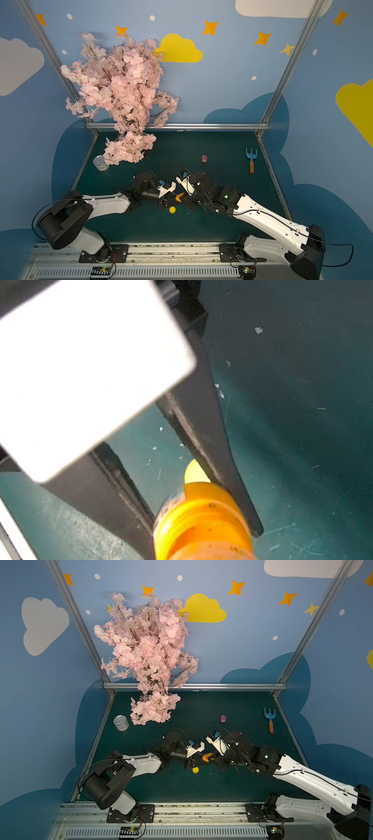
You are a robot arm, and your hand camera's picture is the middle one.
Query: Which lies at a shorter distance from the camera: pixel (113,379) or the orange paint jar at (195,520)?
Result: Pixel (113,379), by the look of it.
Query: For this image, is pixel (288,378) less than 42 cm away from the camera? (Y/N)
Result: Y
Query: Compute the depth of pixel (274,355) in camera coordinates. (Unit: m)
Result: Estimated at 0.300 m.
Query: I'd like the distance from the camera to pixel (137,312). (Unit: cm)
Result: 6.4 cm or so.
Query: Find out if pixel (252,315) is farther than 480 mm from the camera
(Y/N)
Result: N
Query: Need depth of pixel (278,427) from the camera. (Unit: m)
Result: Somewhere near 0.285 m.
